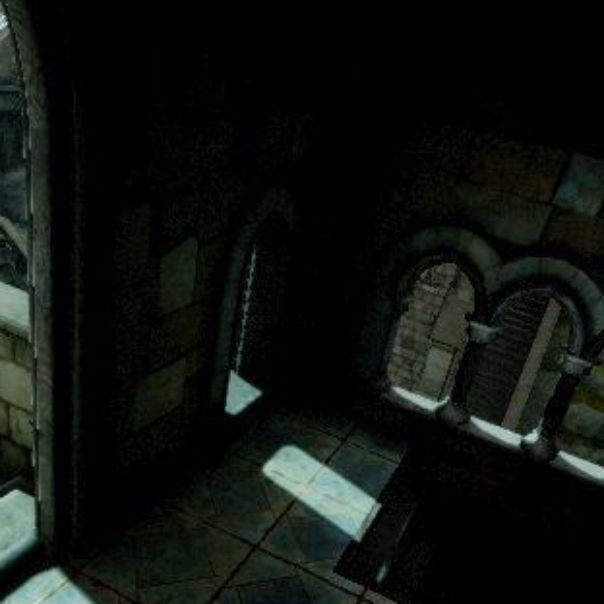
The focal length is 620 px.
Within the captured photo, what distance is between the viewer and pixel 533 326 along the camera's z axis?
23.1 metres

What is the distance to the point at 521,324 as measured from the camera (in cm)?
2319

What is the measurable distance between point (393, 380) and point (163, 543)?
15899 millimetres

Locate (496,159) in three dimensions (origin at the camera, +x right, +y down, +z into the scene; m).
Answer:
(1.78, -1.24, 5.63)

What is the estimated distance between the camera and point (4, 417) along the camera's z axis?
5.41 metres

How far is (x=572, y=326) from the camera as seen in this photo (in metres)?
5.74

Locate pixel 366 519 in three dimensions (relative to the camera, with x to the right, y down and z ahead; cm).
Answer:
(61, 200, 541)

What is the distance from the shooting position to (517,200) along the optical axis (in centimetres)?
563

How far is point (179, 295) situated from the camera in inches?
184

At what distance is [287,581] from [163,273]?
98.1 inches

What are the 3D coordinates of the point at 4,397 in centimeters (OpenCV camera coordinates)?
(-245, 84, 533)

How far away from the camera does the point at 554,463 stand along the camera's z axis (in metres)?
6.09

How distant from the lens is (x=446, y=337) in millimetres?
17557

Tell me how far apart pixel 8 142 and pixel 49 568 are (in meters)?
24.2

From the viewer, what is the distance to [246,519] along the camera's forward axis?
515 cm
